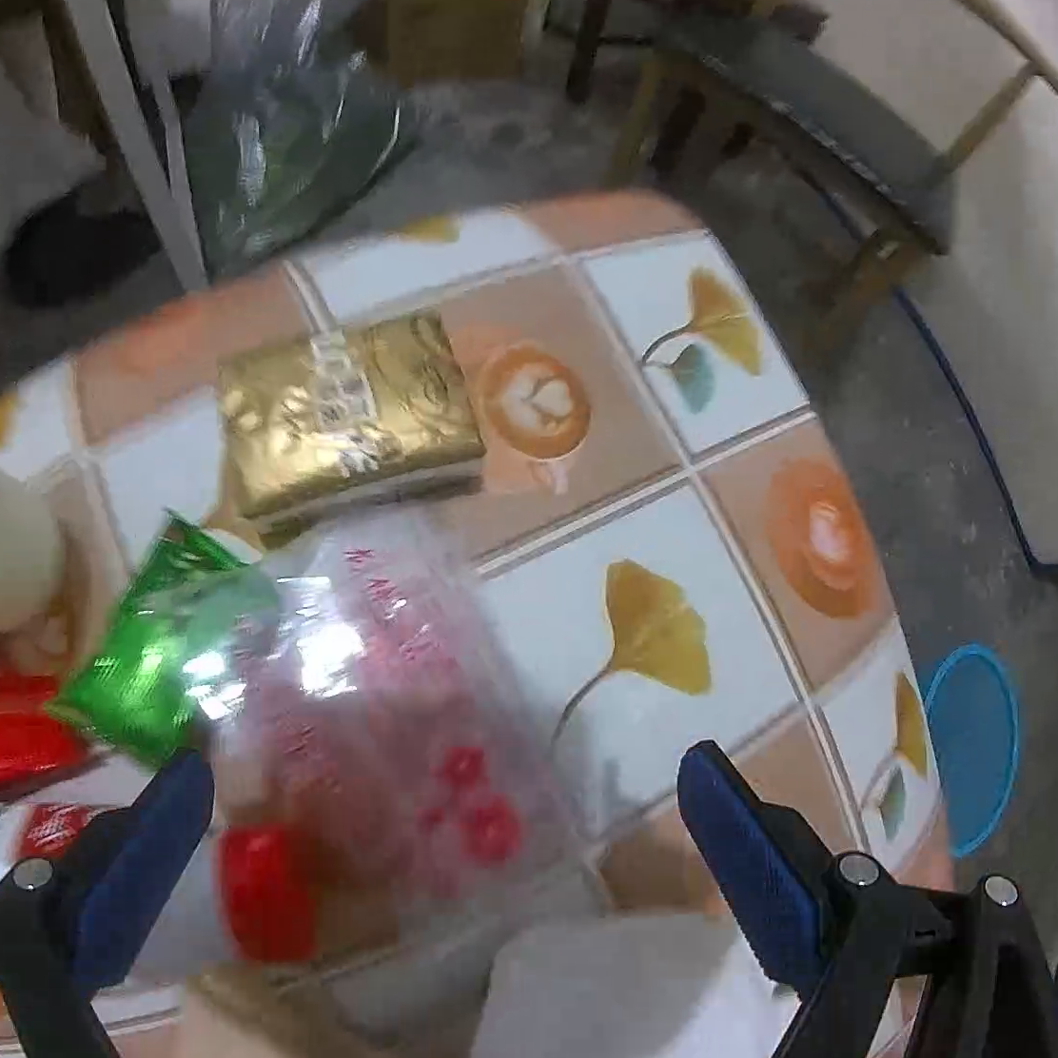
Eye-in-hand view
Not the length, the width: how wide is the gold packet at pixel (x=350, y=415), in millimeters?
73 millimeters.

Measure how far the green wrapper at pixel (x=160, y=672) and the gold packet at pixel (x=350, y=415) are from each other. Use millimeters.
93 millimeters.

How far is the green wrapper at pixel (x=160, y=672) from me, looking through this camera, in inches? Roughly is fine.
6 inches.

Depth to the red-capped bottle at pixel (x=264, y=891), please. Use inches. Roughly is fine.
5 inches.

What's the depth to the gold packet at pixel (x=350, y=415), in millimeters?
164 millimeters.

